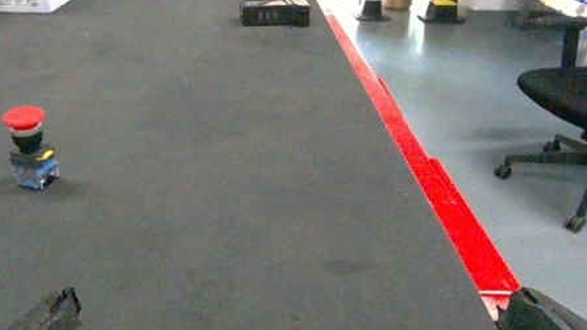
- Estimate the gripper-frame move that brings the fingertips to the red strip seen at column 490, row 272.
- right: 202 millimetres; down: 220 millimetres; forward: 279 millimetres
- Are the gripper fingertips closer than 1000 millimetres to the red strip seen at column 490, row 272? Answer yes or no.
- yes
